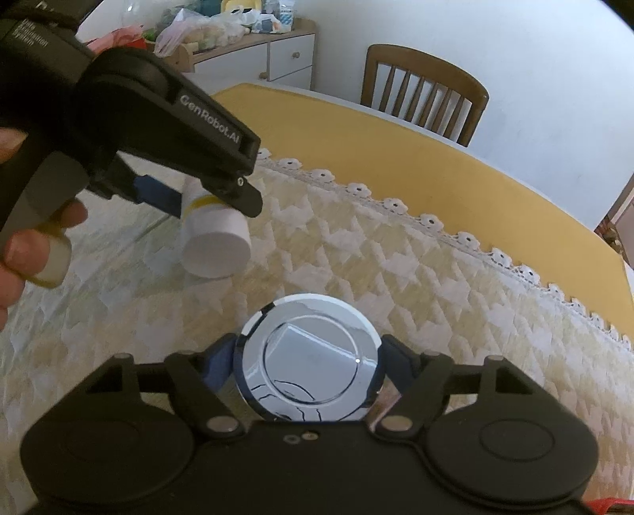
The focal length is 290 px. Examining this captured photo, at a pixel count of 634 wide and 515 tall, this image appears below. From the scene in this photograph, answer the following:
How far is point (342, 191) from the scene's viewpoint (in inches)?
9.76

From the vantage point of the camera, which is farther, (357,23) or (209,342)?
(357,23)

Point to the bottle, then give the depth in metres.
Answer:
[216,241], 0.161 metres

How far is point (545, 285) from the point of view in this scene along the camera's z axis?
20.6 cm

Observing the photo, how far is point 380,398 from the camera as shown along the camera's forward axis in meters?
0.141

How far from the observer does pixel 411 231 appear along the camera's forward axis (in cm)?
22.7

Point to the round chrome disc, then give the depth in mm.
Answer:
[309, 356], 119 mm

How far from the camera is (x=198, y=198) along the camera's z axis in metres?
0.169

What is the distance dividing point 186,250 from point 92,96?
0.347 feet

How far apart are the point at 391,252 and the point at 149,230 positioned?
189mm

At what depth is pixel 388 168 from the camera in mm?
277

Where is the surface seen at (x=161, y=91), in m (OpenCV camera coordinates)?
(-0.052, -0.062, 0.078)

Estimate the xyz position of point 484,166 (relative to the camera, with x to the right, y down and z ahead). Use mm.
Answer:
(217, -130, 307)

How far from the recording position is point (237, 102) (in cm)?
35.7

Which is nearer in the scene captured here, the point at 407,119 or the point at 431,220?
the point at 431,220

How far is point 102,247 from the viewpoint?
0.640 feet

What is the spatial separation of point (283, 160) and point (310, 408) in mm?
228

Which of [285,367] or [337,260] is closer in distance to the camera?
[285,367]

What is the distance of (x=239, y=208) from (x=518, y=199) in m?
0.310
